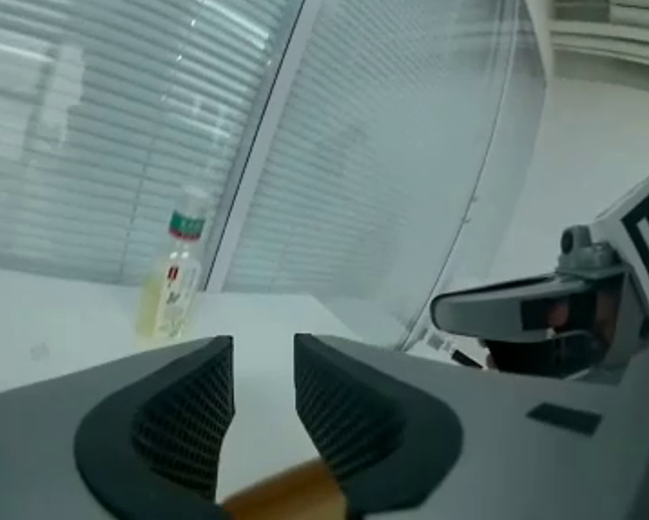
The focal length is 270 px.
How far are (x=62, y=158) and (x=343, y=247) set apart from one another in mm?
631

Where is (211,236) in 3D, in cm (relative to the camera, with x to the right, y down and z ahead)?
(-19.8, -3.8, 45.3)

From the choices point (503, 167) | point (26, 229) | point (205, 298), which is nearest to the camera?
point (26, 229)

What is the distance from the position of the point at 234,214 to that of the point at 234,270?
135 millimetres

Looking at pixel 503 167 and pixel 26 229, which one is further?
pixel 503 167

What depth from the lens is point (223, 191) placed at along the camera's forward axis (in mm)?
439

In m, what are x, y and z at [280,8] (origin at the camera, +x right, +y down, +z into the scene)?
(-0.052, -0.420, 0.338)

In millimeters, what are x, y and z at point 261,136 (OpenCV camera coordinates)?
(-98, -202, 410)

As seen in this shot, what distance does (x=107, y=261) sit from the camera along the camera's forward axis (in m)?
0.35

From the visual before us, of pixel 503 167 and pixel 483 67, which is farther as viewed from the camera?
pixel 503 167

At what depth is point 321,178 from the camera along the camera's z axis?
0.57 meters

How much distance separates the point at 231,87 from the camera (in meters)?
0.36

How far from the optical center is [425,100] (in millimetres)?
687

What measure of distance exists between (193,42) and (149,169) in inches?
8.16

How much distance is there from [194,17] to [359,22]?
0.35 meters

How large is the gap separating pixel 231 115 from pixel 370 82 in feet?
1.12

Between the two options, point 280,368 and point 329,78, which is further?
point 329,78

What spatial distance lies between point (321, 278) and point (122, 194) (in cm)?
51.1

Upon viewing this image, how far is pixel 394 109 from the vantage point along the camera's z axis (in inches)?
24.53

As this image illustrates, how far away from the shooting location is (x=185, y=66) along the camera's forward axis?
0.30 m

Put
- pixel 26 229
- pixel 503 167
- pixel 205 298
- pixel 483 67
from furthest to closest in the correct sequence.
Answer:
1. pixel 503 167
2. pixel 483 67
3. pixel 205 298
4. pixel 26 229

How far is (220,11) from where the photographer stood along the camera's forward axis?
284mm

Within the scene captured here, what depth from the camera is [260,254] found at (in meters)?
0.56
